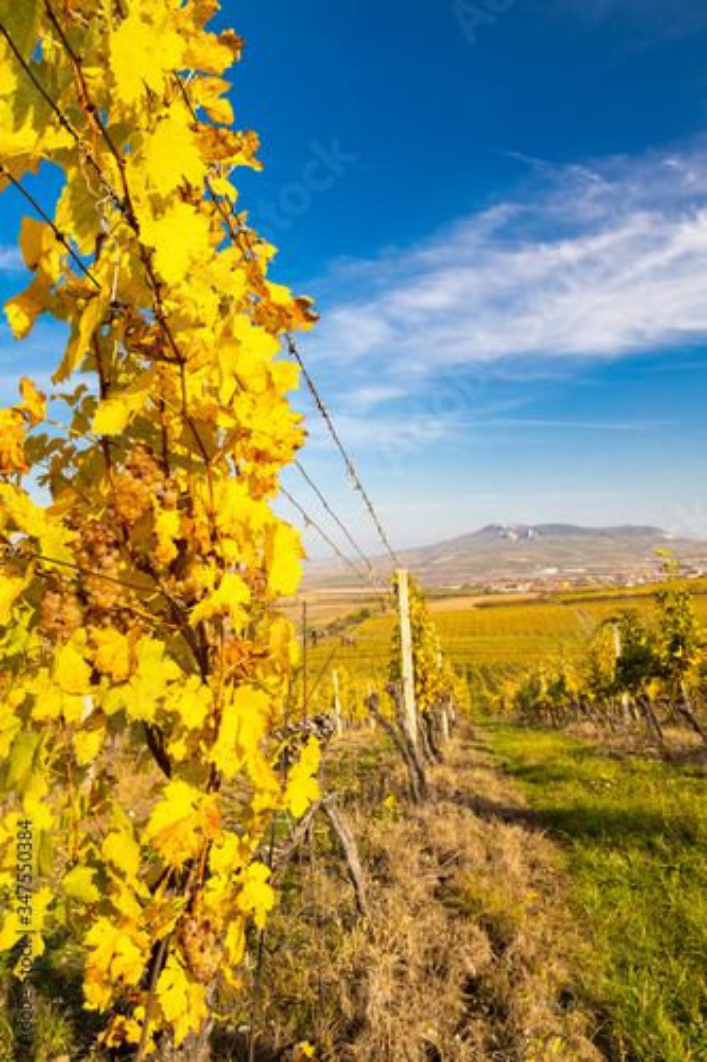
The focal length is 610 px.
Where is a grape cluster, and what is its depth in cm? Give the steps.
Position in the image: (98, 566)
Edges: (94, 521), (105, 610)
Apparent size = √((105 − 94)² + (610 − 521)²) = 90 px
Real size ≈ 11.8 cm
Depth = focal length × real size ÷ apparent size = 610 × 11.8 ÷ 90 = 80.0 cm
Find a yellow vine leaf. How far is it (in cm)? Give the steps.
Position in the image: (83, 336)
Edges: (58, 383), (107, 292)
Apparent size = √((107 − 58)² + (383 − 292)²) = 103 px
Real size ≈ 11.2 cm
Depth = focal length × real size ÷ apparent size = 610 × 11.2 ÷ 103 = 66.3 cm
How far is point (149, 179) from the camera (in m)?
0.644
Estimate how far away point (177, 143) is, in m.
0.646
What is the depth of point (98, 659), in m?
0.774
